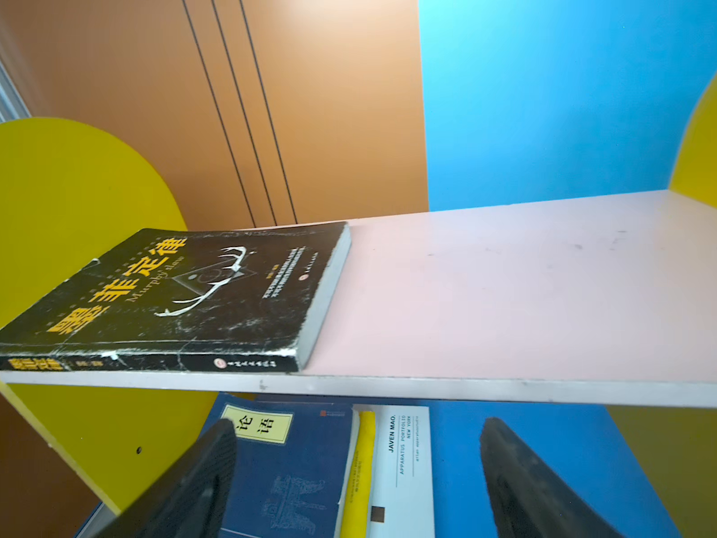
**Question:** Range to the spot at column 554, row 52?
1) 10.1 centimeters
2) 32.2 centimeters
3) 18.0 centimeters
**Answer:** 2

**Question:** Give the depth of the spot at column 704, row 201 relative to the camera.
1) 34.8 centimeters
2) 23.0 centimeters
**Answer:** 2

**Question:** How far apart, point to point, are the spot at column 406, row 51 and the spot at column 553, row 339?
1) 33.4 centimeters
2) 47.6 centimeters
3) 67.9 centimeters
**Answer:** 1

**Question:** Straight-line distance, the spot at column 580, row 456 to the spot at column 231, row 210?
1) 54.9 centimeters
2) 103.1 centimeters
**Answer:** 1

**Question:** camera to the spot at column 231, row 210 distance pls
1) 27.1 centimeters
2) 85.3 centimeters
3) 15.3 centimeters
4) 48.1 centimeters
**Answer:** 4

